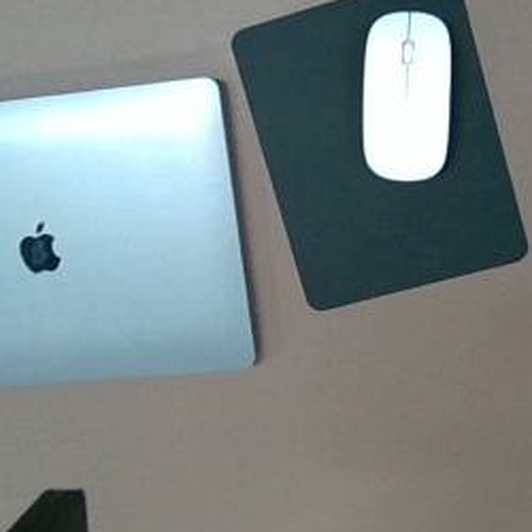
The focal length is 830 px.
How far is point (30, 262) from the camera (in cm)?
60.9
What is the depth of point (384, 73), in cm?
55.5
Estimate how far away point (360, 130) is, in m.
0.58
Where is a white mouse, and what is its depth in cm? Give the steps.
Position in the image: (405, 109)
Endpoints: (406, 11), (406, 181)
Size in the image = 181 - 11 = 170 px
Actual size: about 11.5 cm
Depth = focal length * actual size / size in the image = 830 * 11.5 / 170 = 56.1 cm
